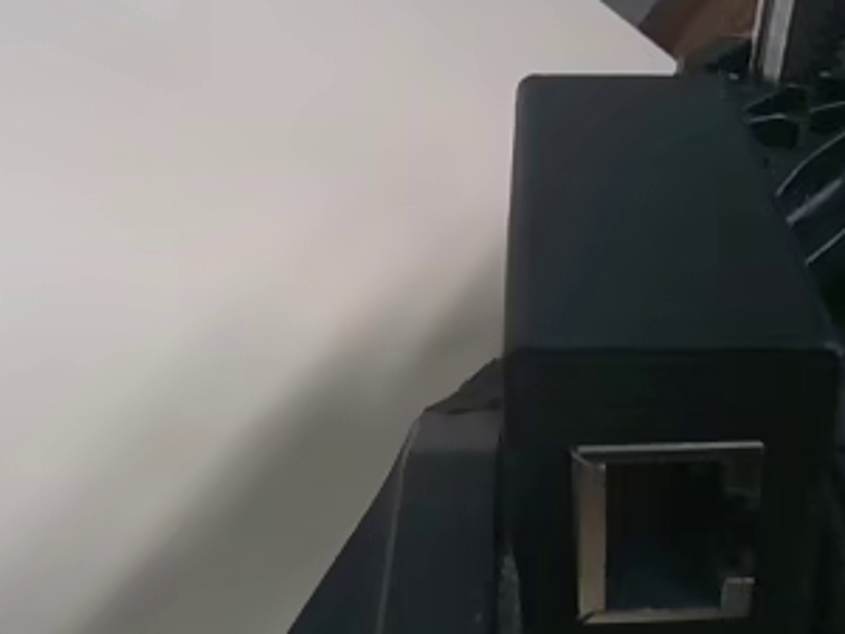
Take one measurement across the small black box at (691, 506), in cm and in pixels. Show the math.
Actual size ≈ 1.9 cm
Opposite edges: (505, 503), (812, 509)
Size in pixels = √((812 - 505)² + (509 - 503)²) = 307 px
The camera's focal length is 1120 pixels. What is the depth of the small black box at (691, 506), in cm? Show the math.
Distance = focal length · actual size / size in pixels = 1120 · 1.9 / 307 = 6.9 cm
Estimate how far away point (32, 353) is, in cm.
22.1
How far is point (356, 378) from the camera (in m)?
0.272
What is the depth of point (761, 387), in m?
0.067
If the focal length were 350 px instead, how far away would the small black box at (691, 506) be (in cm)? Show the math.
Distance = focal length · actual size / size in pixels = 350 · 1.9 / 307 = 2.2 cm
